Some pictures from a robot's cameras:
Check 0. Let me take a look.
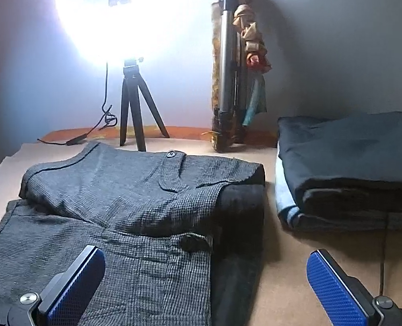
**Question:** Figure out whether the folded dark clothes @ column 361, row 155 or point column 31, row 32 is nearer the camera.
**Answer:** The folded dark clothes @ column 361, row 155

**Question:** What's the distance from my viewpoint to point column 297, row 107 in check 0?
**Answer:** 48.5 cm

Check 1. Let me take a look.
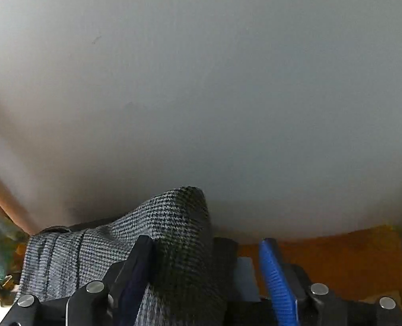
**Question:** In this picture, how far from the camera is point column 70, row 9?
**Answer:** 11.2 cm

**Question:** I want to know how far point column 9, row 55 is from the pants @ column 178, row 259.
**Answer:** 18.3 cm

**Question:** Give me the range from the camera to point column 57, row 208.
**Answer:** 25.2 cm

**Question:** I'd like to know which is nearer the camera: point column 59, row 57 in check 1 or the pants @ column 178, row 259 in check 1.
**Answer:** The pants @ column 178, row 259 in check 1

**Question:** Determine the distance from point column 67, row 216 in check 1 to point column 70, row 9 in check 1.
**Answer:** 23.2 cm

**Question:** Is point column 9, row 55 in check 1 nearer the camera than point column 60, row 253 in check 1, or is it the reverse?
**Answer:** Point column 9, row 55 in check 1

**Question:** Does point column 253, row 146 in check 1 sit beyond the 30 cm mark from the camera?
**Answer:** No

